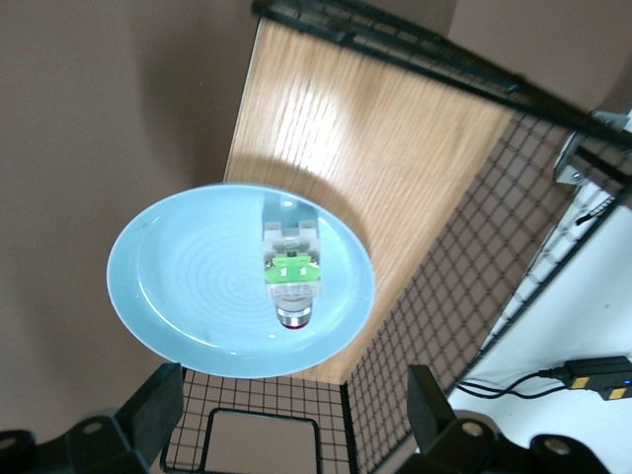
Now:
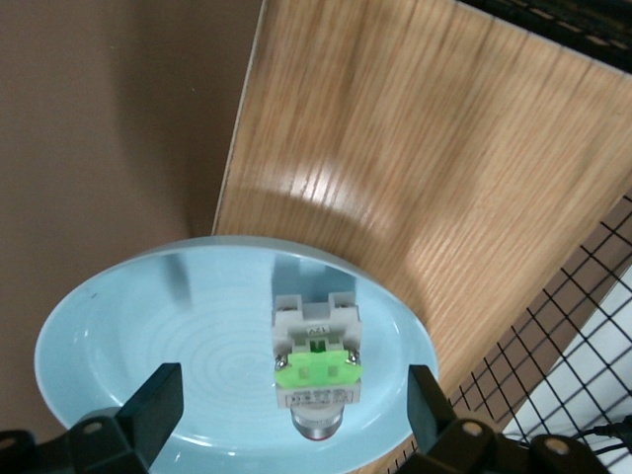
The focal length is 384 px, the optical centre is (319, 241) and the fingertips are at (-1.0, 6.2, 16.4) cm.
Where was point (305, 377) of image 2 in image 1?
[283, 274]
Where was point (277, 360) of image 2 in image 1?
[266, 264]
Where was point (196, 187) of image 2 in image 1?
[202, 159]
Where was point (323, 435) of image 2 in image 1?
[298, 324]
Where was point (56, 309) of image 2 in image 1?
[121, 234]
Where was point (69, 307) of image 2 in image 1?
[129, 233]
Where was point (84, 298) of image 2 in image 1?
[138, 226]
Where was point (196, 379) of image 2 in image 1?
[209, 291]
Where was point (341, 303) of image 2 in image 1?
[306, 226]
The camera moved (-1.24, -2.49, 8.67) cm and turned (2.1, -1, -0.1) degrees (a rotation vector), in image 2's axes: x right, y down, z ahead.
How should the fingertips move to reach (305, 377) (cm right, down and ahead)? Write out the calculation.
Match in image 1: (283, 274)
Lens distortion: small
With the camera's turn undone = (283, 274) rotated by (-2.1, 1, 0.1) degrees = (290, 288)
Shift in y = 288 - 377 = -89 px
Pixels from centre = 288 - 241 = 47 px
Depth = (focal length * move down - pixels from centre * move ahead) / shift = (384 * (-2.49) - 47 * 8.67) / (-89) = (-956.16 - 407.49) / (-89) = -1363.65 / (-89) = 15.3 cm
Right of the camera = (x - centre x) * depth / focal length = (305 - 319) * 15.3 / 384 = -0.6 cm
Down from the camera = (y - centre y) * depth / focal length = (377 - 241) * 15.3 / 384 = 5.4 cm
Offset = (right, down, depth) - fingertips = (-0.6, 5.4, 15.3) - (-1.0, 6.2, 16.4) = (0.4, -0.8, -1.1) cm
Would the fingertips close on that exact spot? yes
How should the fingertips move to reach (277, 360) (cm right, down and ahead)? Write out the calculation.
Match in image 1: (266, 264)
Lens distortion: small
With the camera's turn undone = (266, 264) rotated by (-2.1, 1, 0.1) degrees = (273, 278)
Shift in y = 278 - 360 = -82 px
Pixels from centre = 278 - 241 = 37 px
Depth = (focal length * move down - pixels from centre * move ahead) / shift = (384 * (-2.49) - 37 * 8.67) / (-82) = (-956.16 - 320.79) / (-82) = -1276.95 / (-82) = 15.6 cm
Right of the camera = (x - centre x) * depth / focal length = (277 - 319) * 15.6 / 384 = -1.7 cm
Down from the camera = (y - centre y) * depth / focal length = (360 - 241) * 15.6 / 384 = 4.8 cm
Offset = (right, down, depth) - fingertips = (-1.7, 4.8, 15.6) - (-1.0, 6.2, 16.4) = (-0.7, -1.4, -0.8) cm
Would the fingertips close on that exact spot? maybe
